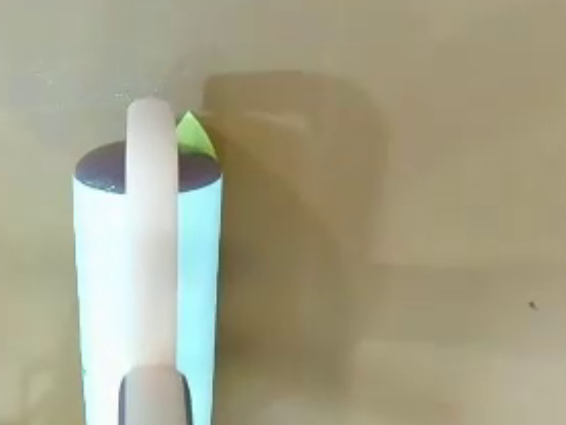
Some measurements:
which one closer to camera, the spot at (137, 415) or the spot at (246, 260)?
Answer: The spot at (137, 415)
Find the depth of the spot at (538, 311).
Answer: Approximately 19.7 centimeters
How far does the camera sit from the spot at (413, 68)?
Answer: Approximately 18.4 centimeters
